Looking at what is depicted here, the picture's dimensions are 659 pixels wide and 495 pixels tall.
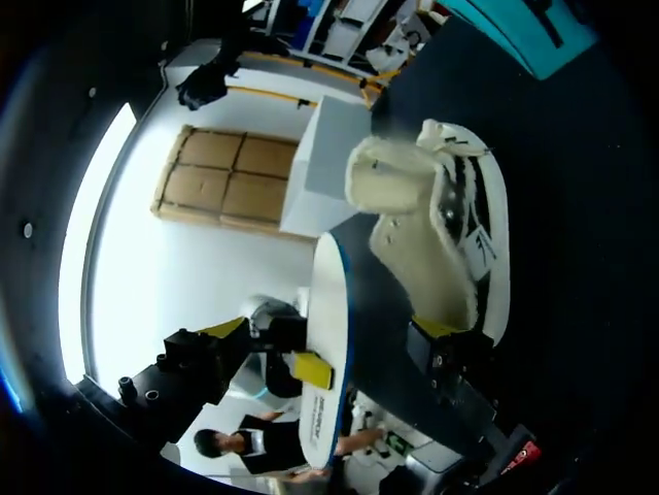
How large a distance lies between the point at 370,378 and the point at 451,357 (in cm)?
32.2

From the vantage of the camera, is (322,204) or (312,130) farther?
(312,130)

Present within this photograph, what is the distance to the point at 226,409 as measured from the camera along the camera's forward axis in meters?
1.19

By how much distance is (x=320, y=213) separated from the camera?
1.749 ft

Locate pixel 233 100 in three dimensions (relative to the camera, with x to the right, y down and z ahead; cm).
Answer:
(-91.8, -137.1, 159.6)

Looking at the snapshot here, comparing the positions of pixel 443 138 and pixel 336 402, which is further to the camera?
pixel 443 138

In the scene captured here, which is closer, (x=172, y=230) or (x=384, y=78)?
(x=172, y=230)

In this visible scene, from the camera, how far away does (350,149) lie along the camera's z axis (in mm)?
462

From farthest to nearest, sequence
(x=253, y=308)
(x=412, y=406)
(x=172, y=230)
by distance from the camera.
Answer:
(x=172, y=230), (x=253, y=308), (x=412, y=406)

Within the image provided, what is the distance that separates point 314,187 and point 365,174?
0.24 m

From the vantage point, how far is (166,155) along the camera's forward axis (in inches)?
54.71

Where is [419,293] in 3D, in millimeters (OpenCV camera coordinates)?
(82, 44, 185)

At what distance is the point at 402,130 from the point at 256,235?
4.480 feet

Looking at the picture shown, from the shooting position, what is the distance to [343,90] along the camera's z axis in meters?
1.77

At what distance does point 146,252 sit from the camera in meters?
1.24

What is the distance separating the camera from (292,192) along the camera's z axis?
0.74 metres

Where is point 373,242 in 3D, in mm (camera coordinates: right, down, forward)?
(40, -2, 201)

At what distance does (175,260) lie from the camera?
4.316ft

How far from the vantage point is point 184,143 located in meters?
1.36

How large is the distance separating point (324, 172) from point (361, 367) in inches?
15.18

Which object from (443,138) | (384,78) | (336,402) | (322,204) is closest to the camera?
(336,402)

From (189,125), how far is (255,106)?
63.3 centimetres

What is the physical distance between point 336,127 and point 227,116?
1694mm
